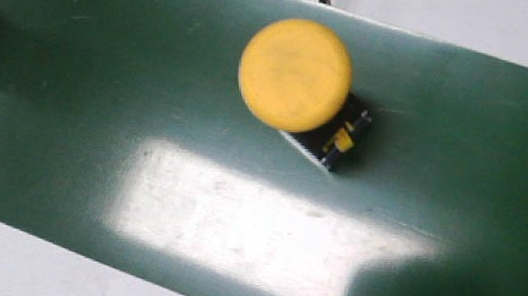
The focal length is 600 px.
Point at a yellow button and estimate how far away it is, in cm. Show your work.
Location: (297, 66)
Endpoints: (239, 75), (350, 75)
Span in pixels = 350 - 239 = 111 px
Actual span: about 3.7 cm
Distance from the camera = focal length * actual span / span in pixels = 600 * 3.7 / 111 = 20.0 cm
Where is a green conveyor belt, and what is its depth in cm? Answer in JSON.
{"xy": [506, 190], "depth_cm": 26.0}
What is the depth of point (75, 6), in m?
0.293
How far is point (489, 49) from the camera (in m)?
0.338
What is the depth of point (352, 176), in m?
0.267
